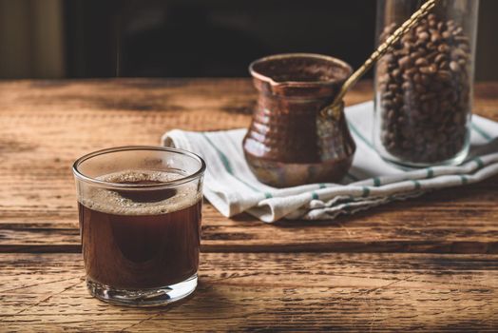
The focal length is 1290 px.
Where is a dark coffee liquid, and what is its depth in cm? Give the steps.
Location: (141, 238)
Edges: (82, 241), (200, 235)
Size in pixels = √((200 − 82)² + (241 − 235)²) = 118 px
True size ≈ 6.6 cm
Depth = focal length × true size ÷ size in pixels = 1290 × 6.6 ÷ 118 = 72.2 cm
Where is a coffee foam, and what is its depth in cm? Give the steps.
Location: (137, 207)
Edges: (79, 196), (201, 193)
Size in pixels = √((201 − 79)² + (196 − 193)²) = 122 px
True size ≈ 6.8 cm
Depth = focal length × true size ÷ size in pixels = 1290 × 6.8 ÷ 122 = 71.9 cm
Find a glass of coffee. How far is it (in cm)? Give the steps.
Location: (140, 223)
Edges: (138, 146), (142, 304)
Size in pixels = √((142 − 138)² + (304 − 146)²) = 158 px
True size ≈ 8.9 cm
Depth = focal length × true size ÷ size in pixels = 1290 × 8.9 ÷ 158 = 72.7 cm
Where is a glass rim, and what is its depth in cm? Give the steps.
Location: (138, 186)
Edges: (72, 169), (205, 166)
Size in pixels = √((205 − 72)² + (169 − 166)²) = 133 px
True size ≈ 7.5 cm
Depth = focal length × true size ÷ size in pixels = 1290 × 7.5 ÷ 133 = 72.7 cm
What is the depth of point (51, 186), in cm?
91.6
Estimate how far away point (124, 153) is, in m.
0.781
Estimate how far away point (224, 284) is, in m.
0.766
